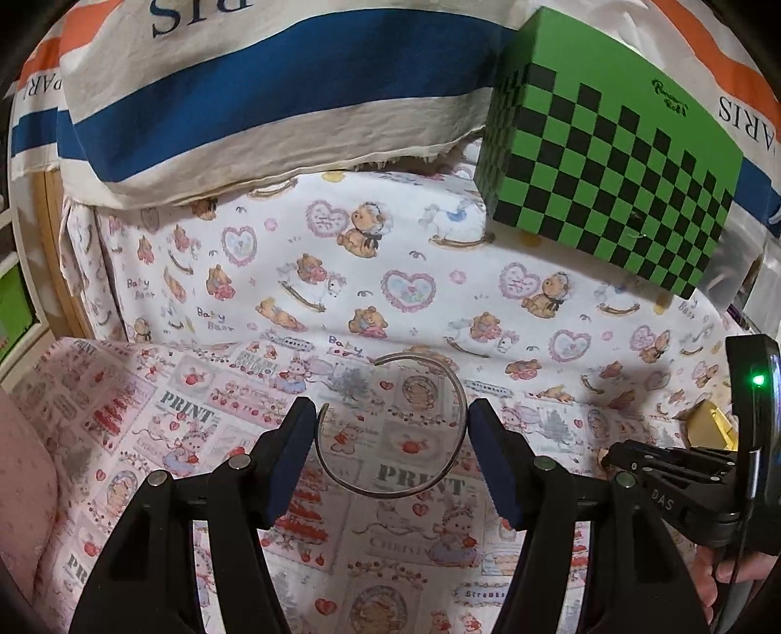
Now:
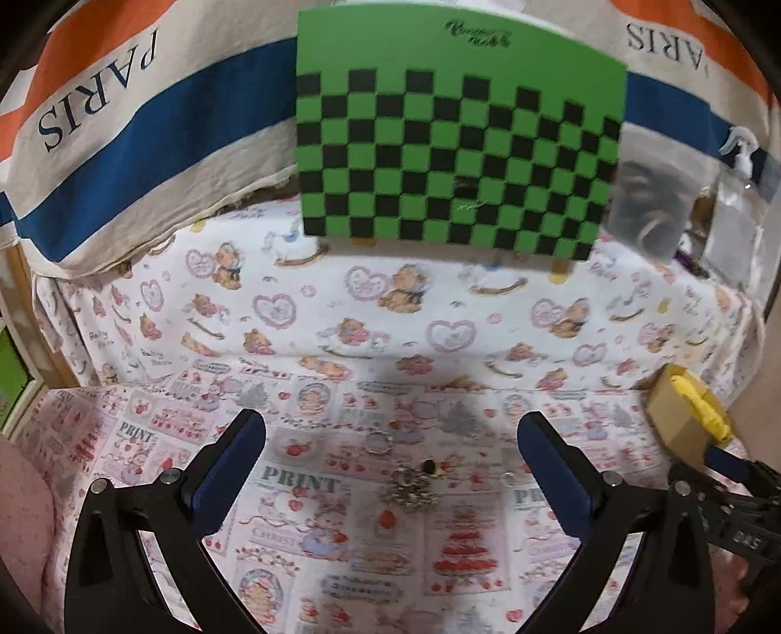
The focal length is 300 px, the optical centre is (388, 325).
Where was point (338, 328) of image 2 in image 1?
[473, 321]
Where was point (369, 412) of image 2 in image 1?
hidden
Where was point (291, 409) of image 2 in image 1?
[397, 401]
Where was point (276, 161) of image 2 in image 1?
[432, 135]
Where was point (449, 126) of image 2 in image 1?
[640, 165]
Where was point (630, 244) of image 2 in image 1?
[702, 291]
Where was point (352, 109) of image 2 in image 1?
[576, 119]
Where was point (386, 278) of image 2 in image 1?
[539, 281]
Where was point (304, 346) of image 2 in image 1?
[425, 334]
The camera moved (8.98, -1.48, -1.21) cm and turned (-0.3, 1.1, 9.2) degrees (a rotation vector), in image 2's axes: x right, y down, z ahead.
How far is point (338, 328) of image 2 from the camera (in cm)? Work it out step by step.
Same point in image 1: (473, 321)
Lens distortion: small
Corrected for the turn = (473, 321) rotated by (0.3, -1.1, -9.2) degrees = (465, 306)
Shift in x = 465 - 338 = 127 px
Pixels from centre = 465 - 388 = 77 px
Depth = (focal length · move right - pixels from centre · move ahead) / shift = (300 · 8.98 - 77 · (-1.21)) / 127 = (2694 - (-93.17)) / 127 = 2787.17 / 127 = 21.9 cm
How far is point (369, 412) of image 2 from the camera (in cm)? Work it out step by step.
Same point in image 1: hidden, so can't triangulate
Depth ≈ 22.8 cm
